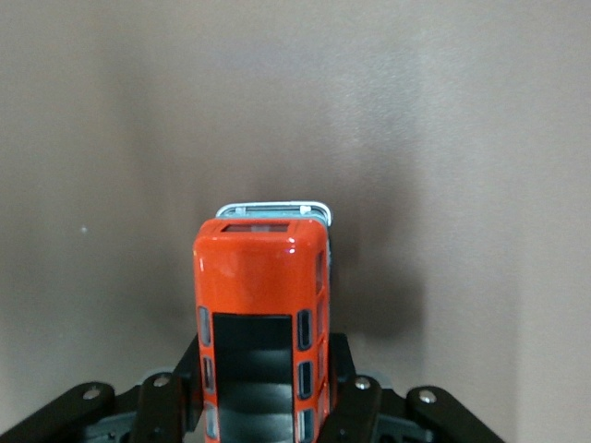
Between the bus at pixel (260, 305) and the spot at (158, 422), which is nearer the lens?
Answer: the spot at (158, 422)
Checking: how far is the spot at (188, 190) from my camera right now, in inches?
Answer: 6.6 inches
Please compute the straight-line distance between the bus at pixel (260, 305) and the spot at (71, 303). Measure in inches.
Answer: 5.1 inches
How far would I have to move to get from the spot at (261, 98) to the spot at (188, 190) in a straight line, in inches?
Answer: 2.1 inches
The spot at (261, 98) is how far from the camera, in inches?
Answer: 6.2 inches
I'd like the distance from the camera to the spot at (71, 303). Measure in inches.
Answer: 7.4 inches
